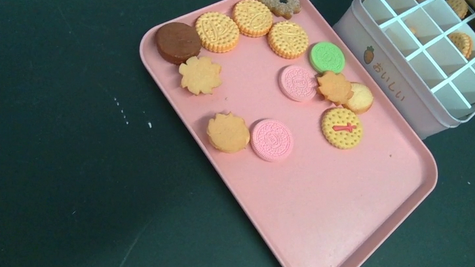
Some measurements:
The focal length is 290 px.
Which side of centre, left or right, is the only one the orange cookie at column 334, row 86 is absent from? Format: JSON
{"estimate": "left"}
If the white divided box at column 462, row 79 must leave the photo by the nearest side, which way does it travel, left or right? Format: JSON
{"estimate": "right"}
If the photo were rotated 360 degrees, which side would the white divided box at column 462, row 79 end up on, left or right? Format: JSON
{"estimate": "right"}
